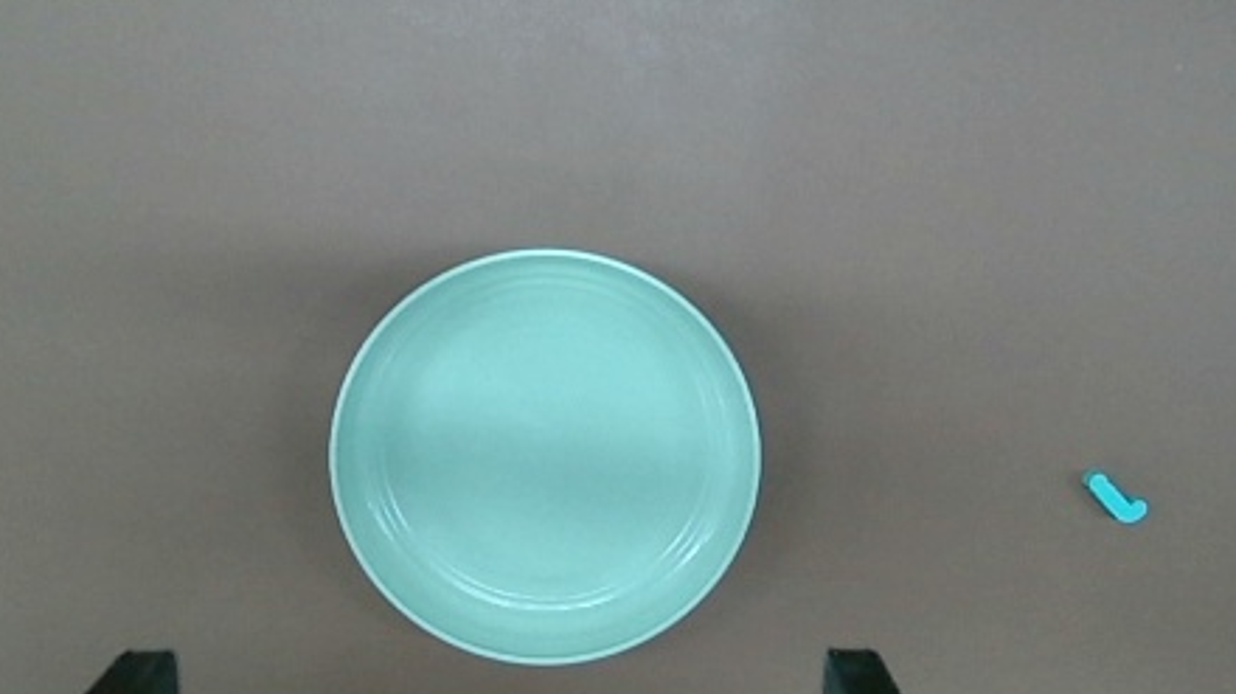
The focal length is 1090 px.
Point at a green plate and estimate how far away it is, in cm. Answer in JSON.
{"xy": [543, 453], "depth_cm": 52.3}
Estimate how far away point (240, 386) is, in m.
0.523
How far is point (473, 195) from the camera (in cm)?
51.1
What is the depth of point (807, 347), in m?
0.522
